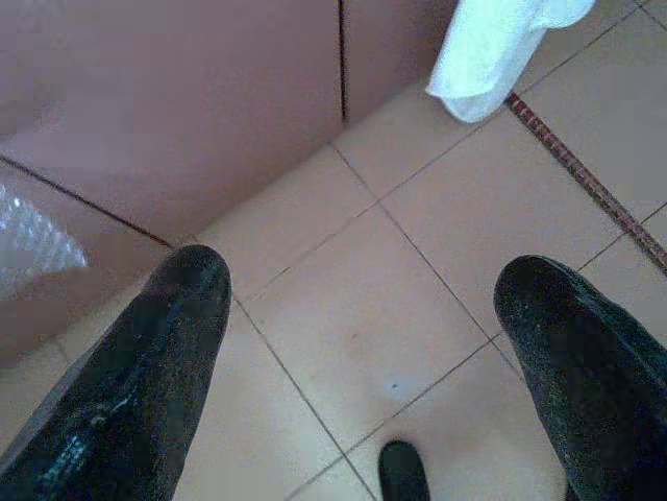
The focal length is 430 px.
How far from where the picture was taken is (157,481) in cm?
6.6

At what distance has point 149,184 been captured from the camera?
1.569 ft

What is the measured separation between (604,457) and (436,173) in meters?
0.704

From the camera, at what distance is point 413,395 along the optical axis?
0.674 meters

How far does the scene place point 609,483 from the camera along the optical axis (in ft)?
0.216

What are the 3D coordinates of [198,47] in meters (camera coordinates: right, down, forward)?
(-0.111, -0.163, 0.340)

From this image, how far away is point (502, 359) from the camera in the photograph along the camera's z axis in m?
0.672

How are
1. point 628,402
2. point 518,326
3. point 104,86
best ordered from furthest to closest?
point 104,86 → point 518,326 → point 628,402

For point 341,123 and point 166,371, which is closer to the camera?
point 166,371

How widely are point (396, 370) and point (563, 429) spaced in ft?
2.059

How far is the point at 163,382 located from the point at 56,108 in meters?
0.320

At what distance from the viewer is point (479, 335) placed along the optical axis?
2.234 ft

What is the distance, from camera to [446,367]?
676 mm

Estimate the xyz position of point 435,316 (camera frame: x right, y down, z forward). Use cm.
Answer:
(16.0, 10.9, 69.2)

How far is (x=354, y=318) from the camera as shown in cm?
70.4

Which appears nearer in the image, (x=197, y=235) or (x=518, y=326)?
(x=518, y=326)

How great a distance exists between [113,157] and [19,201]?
8.5 centimetres

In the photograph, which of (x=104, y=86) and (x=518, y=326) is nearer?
(x=518, y=326)

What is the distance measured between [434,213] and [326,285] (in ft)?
0.723

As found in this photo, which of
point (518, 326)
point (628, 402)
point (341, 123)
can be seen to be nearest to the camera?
point (628, 402)

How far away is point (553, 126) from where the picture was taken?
0.742 meters

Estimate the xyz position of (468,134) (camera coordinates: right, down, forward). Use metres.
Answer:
(0.230, -0.202, 0.741)

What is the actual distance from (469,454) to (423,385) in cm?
12.2
